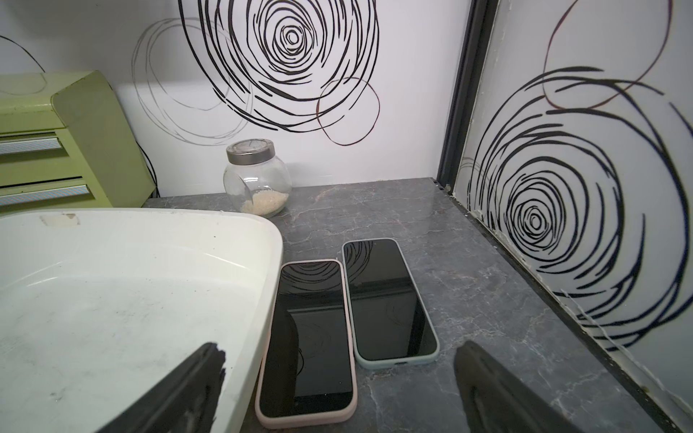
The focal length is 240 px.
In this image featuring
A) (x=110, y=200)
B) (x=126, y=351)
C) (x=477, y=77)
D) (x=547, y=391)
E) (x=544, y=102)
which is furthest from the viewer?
(x=477, y=77)

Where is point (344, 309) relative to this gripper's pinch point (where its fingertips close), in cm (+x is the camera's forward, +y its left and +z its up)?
(14.7, -0.4, -3.6)

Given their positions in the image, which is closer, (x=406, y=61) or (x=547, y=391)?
(x=547, y=391)

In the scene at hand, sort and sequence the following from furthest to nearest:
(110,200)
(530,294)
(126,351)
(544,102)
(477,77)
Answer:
(477,77)
(110,200)
(544,102)
(530,294)
(126,351)

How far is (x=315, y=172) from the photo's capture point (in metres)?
0.520

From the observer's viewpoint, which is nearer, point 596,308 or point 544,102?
point 596,308

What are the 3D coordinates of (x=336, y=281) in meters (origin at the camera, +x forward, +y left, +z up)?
(0.270, 0.003, -0.068)

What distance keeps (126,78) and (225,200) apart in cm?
25.6

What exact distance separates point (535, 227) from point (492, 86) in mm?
227

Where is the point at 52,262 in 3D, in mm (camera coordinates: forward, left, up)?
(284, 337, -51)

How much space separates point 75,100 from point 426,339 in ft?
1.692

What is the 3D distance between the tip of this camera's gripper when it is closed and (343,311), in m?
0.149

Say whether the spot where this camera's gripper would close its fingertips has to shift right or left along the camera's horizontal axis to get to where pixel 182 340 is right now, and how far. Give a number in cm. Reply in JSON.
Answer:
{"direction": "left", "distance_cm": 14.6}

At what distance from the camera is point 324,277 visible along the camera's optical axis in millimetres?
276

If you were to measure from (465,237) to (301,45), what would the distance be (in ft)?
1.297

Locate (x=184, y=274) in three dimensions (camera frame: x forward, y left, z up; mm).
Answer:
(282, 181, -63)

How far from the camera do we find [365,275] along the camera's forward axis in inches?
10.93

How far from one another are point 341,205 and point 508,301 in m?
0.263

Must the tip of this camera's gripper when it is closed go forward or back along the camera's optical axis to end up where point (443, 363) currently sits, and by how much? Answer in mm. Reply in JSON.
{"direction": "forward", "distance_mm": 109}

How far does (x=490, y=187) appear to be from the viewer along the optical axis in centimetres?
42.2

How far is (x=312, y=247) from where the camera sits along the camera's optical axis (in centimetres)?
33.5

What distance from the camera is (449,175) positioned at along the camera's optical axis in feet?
1.702

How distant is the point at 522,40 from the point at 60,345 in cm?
62.9

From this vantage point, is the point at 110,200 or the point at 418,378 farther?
the point at 110,200

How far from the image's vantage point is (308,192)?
1.529 feet

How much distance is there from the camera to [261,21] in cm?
39.9

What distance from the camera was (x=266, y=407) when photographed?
0.174 m
